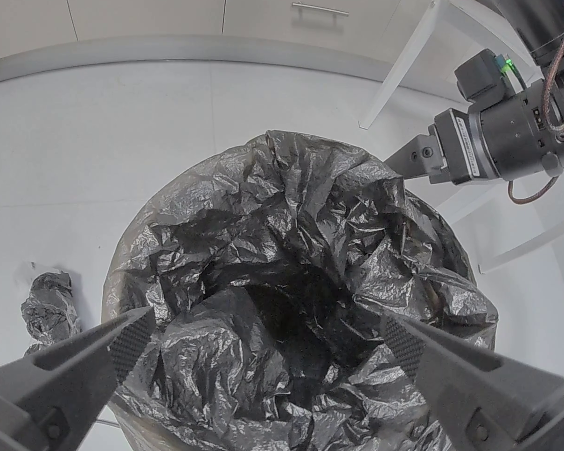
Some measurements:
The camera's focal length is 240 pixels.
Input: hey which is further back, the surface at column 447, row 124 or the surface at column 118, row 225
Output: The surface at column 118, row 225 is the farther one.
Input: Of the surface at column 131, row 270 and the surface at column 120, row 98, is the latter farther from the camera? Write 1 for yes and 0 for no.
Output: 1
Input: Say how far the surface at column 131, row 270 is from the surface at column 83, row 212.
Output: ~34.7 cm
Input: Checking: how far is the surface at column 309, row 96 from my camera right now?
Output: Close to 62.3 cm.
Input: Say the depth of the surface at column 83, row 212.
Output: Close to 34.8 cm.
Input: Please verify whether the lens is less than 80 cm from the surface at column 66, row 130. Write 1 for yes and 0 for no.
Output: 1
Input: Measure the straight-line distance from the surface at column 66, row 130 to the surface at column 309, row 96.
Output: About 63.4 cm apart.
